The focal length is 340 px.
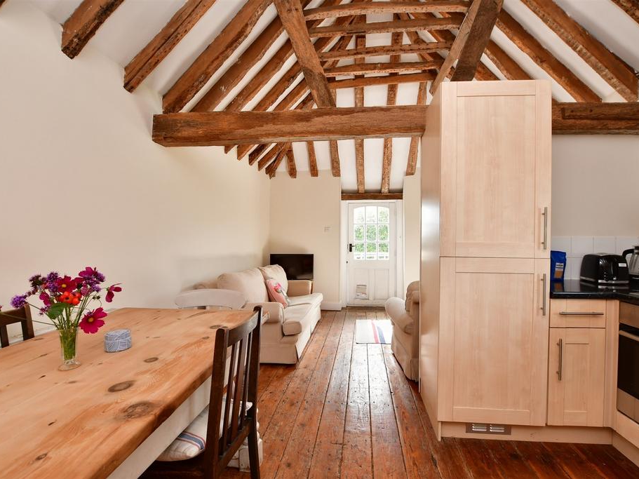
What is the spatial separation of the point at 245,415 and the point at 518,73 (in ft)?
12.2

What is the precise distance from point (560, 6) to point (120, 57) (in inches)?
127

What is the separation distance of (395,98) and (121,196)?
3832 millimetres

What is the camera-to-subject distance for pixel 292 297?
532cm

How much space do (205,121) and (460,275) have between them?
7.69 ft

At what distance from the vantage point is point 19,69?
1.79 meters

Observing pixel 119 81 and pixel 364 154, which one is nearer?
pixel 119 81

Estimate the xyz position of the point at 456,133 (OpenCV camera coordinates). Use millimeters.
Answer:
(830, -638, 2015)

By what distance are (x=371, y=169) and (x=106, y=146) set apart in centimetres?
446

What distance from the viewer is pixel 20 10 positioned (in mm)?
1798

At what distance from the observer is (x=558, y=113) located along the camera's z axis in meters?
2.60

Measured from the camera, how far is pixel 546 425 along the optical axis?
2015mm

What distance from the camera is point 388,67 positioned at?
396cm

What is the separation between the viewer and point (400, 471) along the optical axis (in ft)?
5.89

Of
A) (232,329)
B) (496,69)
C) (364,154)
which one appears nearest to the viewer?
(232,329)

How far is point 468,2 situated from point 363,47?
3.88 ft

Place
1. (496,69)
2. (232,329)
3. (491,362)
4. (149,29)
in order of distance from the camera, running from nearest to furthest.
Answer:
1. (232,329)
2. (491,362)
3. (149,29)
4. (496,69)

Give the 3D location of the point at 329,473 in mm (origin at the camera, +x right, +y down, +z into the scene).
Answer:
(54, 1236, 1783)

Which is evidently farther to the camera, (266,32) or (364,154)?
(364,154)

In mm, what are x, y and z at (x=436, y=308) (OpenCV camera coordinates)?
(729, 430, 2078)

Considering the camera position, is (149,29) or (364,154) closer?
(149,29)

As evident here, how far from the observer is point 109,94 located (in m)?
2.41

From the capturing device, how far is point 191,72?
112 inches
